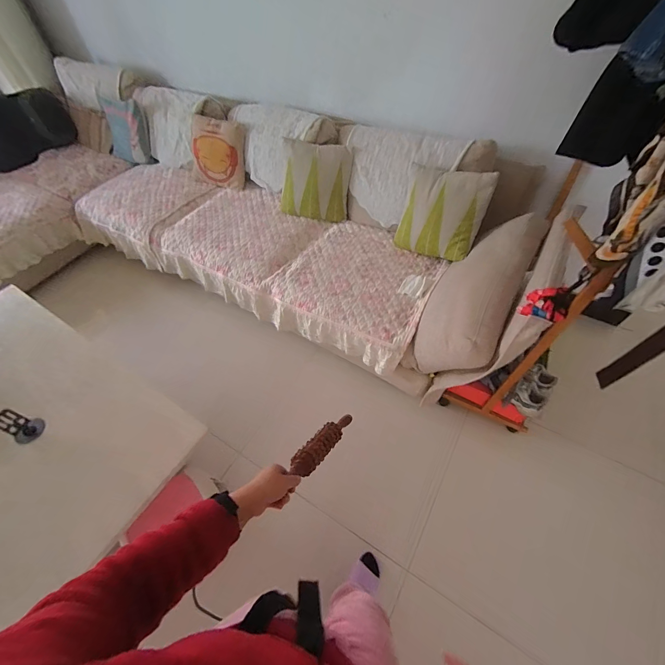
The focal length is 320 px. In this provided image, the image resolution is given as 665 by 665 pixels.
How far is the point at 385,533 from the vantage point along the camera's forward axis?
1.207m

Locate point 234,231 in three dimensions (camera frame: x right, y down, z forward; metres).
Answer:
(-0.543, -0.560, 1.754)

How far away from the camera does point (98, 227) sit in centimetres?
204.4

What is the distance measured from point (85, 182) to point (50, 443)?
5.879 feet

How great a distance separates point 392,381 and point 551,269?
74.4cm

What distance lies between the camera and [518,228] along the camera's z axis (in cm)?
138.8

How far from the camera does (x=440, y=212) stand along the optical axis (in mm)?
1426

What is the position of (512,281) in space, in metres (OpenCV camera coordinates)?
(0.650, -0.185, 1.146)

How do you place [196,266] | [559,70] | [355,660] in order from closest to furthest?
[355,660] < [559,70] < [196,266]

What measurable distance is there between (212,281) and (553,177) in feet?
5.823

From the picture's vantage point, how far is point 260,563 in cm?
108.2

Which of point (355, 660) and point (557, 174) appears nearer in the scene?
point (355, 660)

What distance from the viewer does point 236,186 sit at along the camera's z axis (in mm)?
2036

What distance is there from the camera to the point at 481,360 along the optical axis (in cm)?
103.0

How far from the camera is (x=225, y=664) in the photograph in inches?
8.84

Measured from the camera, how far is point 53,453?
1299 mm

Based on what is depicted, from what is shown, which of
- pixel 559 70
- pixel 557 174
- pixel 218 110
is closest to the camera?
pixel 559 70

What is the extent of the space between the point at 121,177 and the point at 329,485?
7.901ft

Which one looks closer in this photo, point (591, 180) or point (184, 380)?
point (591, 180)

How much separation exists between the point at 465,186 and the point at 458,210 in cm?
9.5

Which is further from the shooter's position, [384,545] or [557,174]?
[557,174]

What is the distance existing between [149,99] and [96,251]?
1.080 metres

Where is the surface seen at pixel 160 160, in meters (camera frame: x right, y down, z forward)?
(-1.199, -1.202, 2.216)
